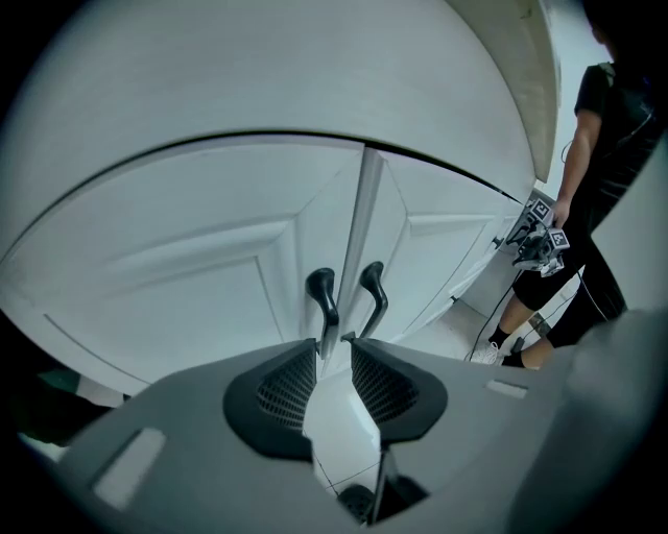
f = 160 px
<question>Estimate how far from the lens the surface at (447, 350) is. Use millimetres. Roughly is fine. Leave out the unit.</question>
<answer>601</answer>
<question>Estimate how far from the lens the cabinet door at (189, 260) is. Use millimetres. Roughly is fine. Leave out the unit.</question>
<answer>72</answer>
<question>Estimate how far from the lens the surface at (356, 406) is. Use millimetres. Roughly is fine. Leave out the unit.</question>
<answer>442</answer>
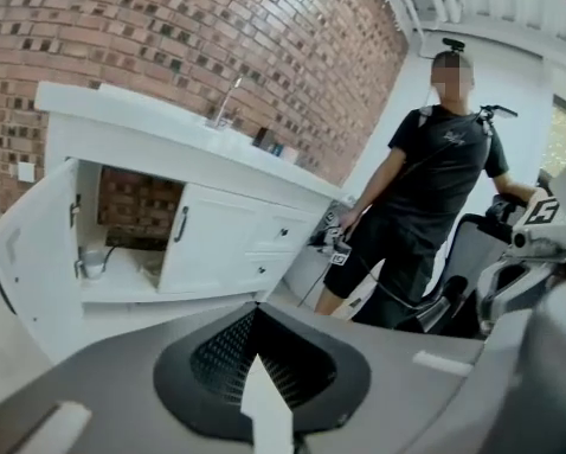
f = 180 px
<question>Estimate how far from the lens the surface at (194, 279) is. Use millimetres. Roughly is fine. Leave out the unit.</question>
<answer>617</answer>
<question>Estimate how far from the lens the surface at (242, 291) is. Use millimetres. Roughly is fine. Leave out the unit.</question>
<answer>856</answer>
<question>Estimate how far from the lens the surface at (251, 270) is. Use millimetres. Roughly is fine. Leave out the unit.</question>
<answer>793</answer>
